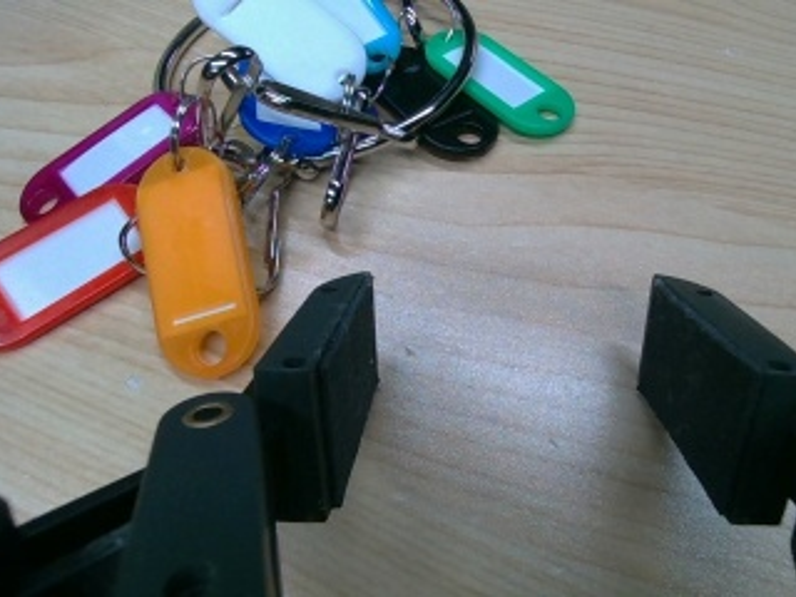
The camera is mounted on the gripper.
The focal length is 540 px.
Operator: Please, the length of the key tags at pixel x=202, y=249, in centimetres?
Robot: roughly 4.7 centimetres
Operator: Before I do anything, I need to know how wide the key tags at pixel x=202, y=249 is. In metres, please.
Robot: roughly 0.020 metres
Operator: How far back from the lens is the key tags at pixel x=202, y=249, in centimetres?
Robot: roughly 10.8 centimetres
